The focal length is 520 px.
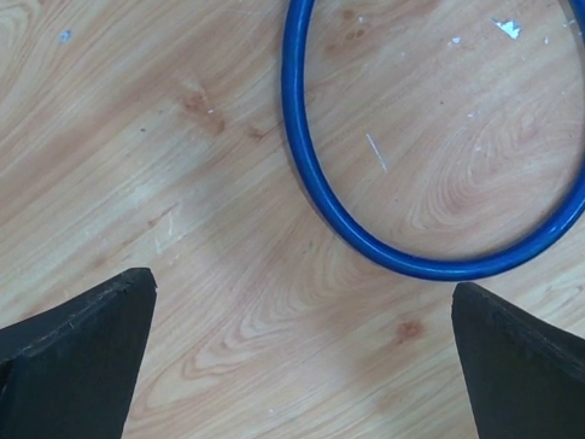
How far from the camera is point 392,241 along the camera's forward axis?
291 mm

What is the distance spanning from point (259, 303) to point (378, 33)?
6.33 inches

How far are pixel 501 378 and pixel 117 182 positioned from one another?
23.3cm

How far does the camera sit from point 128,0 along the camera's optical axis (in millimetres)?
271

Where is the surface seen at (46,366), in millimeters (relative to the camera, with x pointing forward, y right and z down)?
(90, -42, 25)

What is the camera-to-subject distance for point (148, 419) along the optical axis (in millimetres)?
313

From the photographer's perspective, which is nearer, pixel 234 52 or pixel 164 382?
pixel 234 52

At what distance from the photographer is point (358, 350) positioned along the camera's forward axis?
303 millimetres

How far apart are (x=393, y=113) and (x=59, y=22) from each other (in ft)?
0.60

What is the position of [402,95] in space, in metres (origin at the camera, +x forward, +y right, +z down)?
(0.277, 0.059, -0.066)

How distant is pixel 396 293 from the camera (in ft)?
0.97

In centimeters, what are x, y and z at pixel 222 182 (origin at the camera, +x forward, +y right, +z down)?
(28.7, -3.8, -2.0)

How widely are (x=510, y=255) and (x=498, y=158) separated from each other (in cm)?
5.3

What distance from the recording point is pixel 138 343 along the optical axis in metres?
0.14

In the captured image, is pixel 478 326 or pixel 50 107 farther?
pixel 50 107

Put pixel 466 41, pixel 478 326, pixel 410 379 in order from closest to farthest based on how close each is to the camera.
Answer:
pixel 478 326 → pixel 466 41 → pixel 410 379

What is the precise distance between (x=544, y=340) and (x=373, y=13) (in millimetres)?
216

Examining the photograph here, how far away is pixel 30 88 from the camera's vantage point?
0.28 metres

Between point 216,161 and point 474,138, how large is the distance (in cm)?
14.0

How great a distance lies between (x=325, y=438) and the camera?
31.3 centimetres

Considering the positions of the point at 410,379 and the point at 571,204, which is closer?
the point at 571,204

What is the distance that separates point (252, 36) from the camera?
273 mm

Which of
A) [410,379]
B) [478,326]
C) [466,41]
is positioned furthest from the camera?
[410,379]
